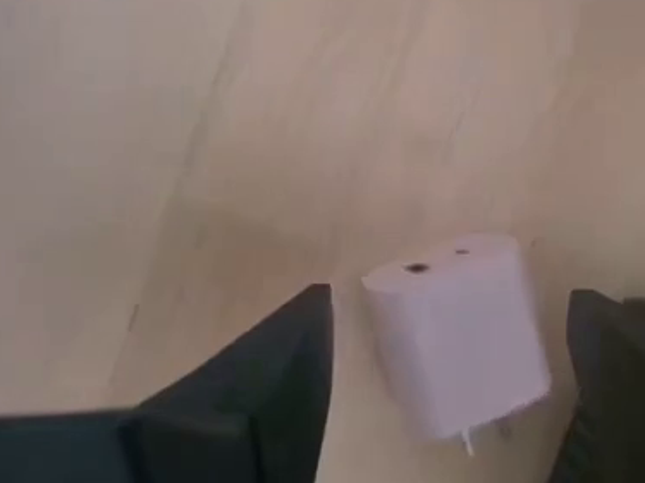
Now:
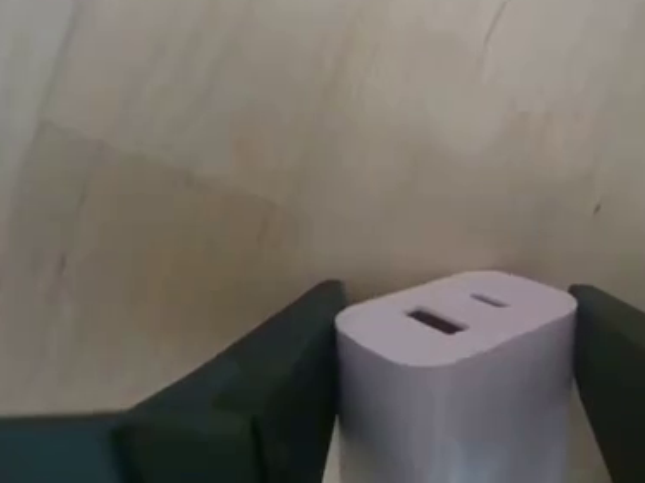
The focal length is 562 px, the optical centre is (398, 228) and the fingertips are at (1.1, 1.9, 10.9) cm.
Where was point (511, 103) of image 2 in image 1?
[471, 172]
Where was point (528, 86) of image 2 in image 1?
[481, 161]
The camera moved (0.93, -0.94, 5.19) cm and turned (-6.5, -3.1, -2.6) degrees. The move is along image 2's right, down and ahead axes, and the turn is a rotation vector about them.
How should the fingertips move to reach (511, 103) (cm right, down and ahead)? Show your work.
Same point in image 1: (471, 172)
Lens distortion: small
Without the rotation = (471, 172) rotated by (6.5, 3.1, 2.6) degrees = (508, 110)
Disparity in y = 110 - 103 = 7 px, too small to triangulate
Estimated depth ≈ 10.5 cm
Right of the camera = (x - centre x) * depth / focal length = (511 - 398) * 10.5 / 562 = 2.1 cm
Down from the camera = (y - centre y) * depth / focal length = (103 - 228) * 10.5 / 562 = -2.3 cm
Offset = (right, down, depth) - fingertips = (2.1, -2.3, 10.5) - (1.1, 1.9, 10.9) = (1.0, -4.2, -0.4) cm
Would closing now pinch that exact spot? no
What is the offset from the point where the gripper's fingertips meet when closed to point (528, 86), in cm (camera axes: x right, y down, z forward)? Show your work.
Same point in image 1: (481, 161)
Lens distortion: small
Without the rotation = (481, 161) rotated by (6.5, 3.1, 2.6) degrees = (519, 99)
Disparity in y = 99 - 86 = 13 px
Pixels from centre = 99 - 228 = -129 px
Depth = (focal length * move down - pixels from centre * move ahead) / disparity = (562 * (-0.94) - (-129) * 5.19) / 13 = (-528.28 - (-669.51)) / 13 = 141.23 / 13 = 10.9 cm
Right of the camera = (x - centre x) * depth / focal length = (528 - 398) * 10.9 / 562 = 2.5 cm
Down from the camera = (y - centre y) * depth / focal length = (86 - 228) * 10.9 / 562 = -2.8 cm
Offset = (right, down, depth) - fingertips = (2.5, -2.8, 10.9) - (1.1, 1.9, 10.9) = (1.4, -4.7, 0.0) cm
Would closing now pinch that exact spot? no
